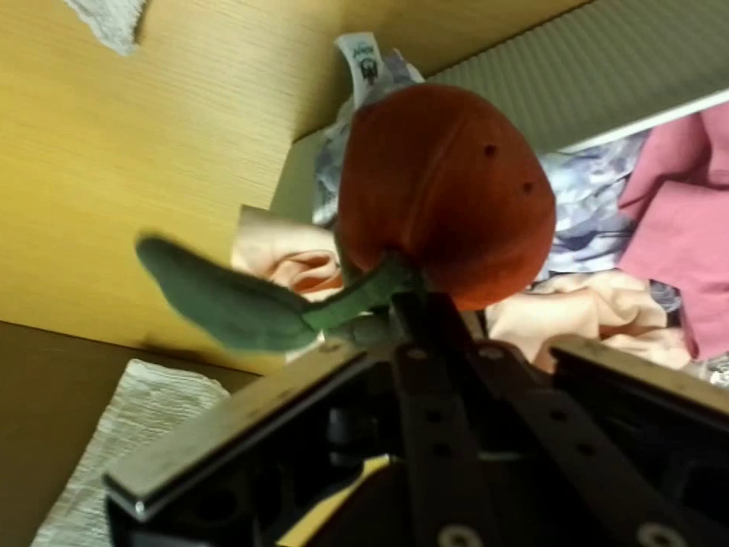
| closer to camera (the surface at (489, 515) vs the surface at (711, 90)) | surface at (489, 515) |
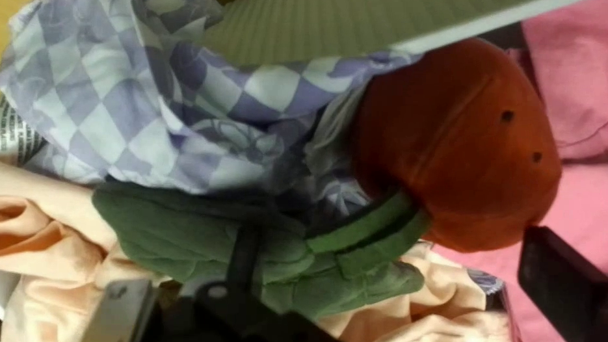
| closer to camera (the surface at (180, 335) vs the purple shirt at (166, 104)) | surface at (180, 335) |
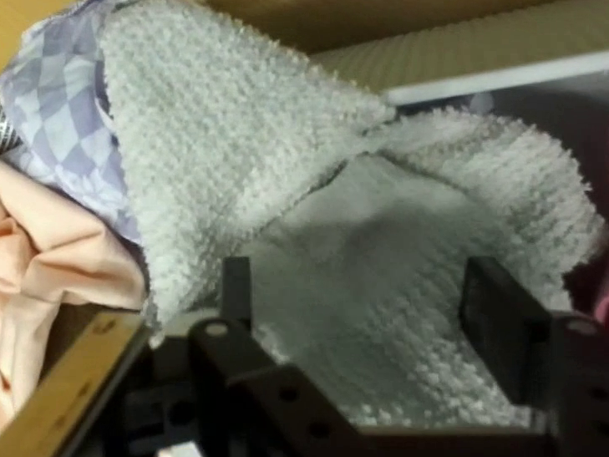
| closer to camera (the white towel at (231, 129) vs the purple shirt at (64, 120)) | white towel |
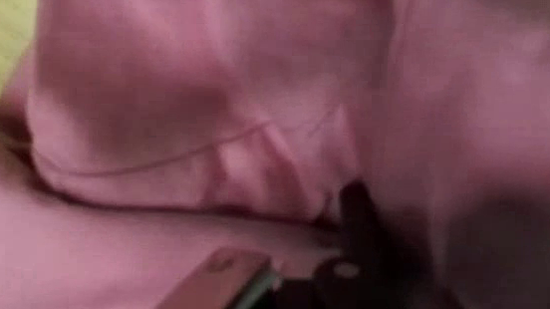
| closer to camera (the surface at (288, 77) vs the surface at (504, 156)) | surface at (504, 156) |
